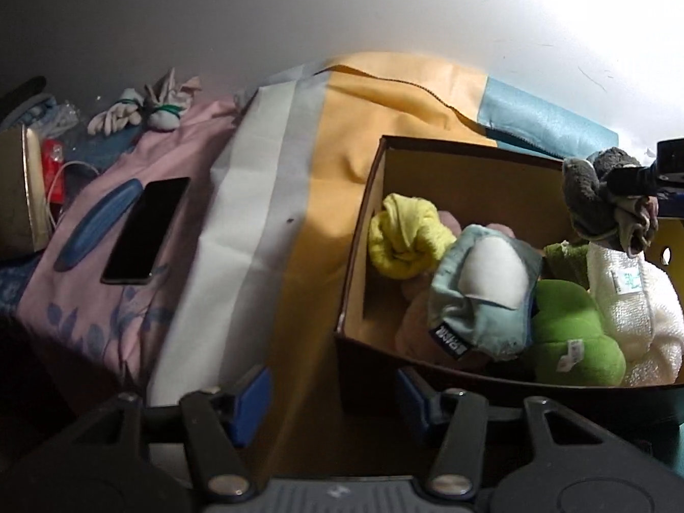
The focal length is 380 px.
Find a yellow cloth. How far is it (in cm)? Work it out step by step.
Pixel: (407, 241)
Endpoints: (381, 273), (431, 203)
Size in the image = √((431 - 381)² + (273 - 203)²) = 86 px
Actual size ≈ 6.9 cm
Distance = focal length · actual size / size in the image = 380 · 6.9 / 86 = 30.5 cm
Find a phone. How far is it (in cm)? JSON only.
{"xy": [136, 250], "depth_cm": 40.3}
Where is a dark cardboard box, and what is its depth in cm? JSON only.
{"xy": [481, 183], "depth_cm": 32.6}
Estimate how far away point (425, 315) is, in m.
0.264
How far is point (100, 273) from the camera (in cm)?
39.5
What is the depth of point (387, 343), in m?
0.308
